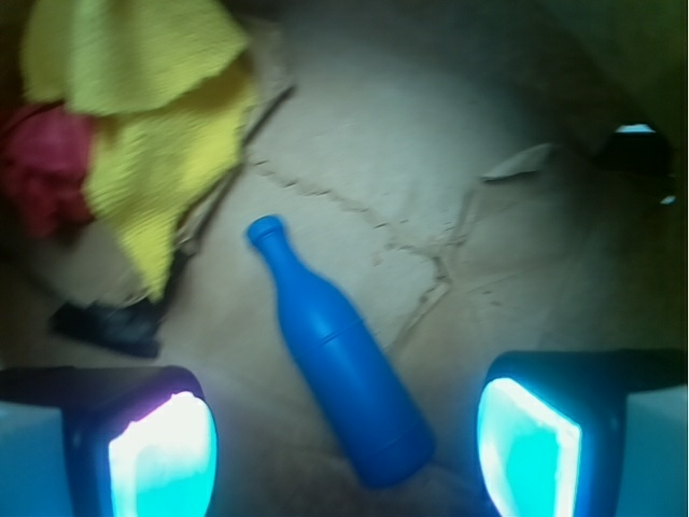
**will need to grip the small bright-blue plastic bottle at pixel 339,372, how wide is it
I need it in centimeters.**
roughly 3.0 cm

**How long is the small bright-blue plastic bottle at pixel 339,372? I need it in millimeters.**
roughly 114 mm

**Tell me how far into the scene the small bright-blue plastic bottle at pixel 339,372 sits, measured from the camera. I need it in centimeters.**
roughly 12.9 cm

